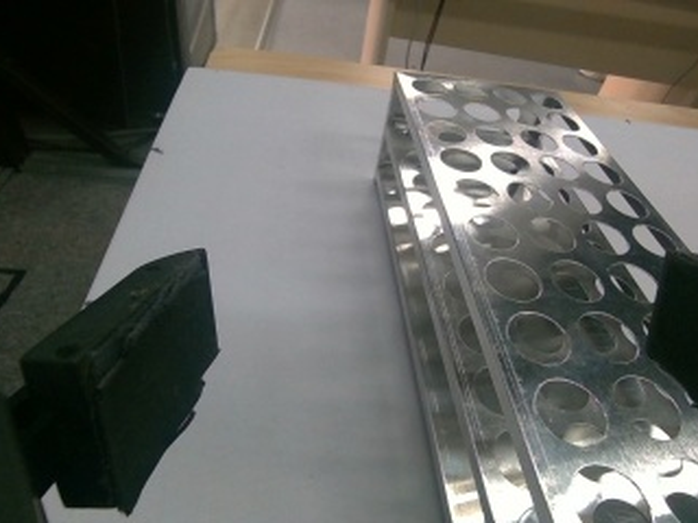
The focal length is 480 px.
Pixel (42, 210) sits 119 centimeters from the camera.
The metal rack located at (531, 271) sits 16 centimeters from the camera.
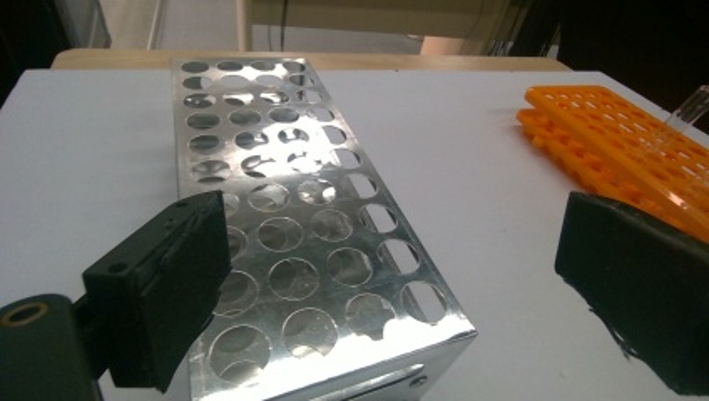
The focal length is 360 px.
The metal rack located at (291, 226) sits 16 centimeters from the camera.
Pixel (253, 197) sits 17 centimeters from the camera.
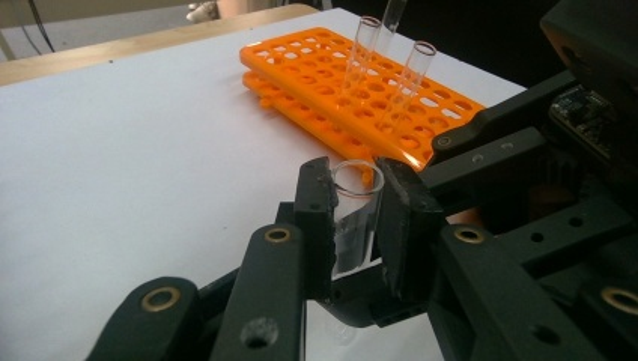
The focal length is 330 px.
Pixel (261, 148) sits 30 centimeters from the camera.
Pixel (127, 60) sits 38 centimeters from the camera.
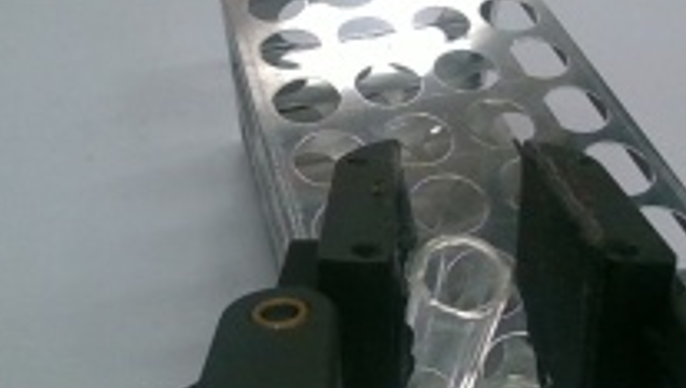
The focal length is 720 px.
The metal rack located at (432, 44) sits 22 centimeters from the camera.
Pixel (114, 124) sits 30 centimeters from the camera.
